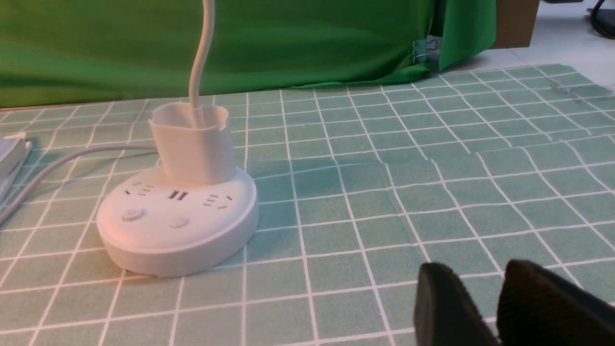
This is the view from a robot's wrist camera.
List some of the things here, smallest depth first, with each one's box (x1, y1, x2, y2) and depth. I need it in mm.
white round power strip: [97, 167, 258, 277]; 349 mm
white power adapter: [97, 0, 259, 277]; 355 mm
white plastic object: [150, 102, 236, 185]; 374 mm
green cloth: [0, 0, 495, 107]; 602 mm
brown cardboard box: [492, 0, 540, 49]; 713 mm

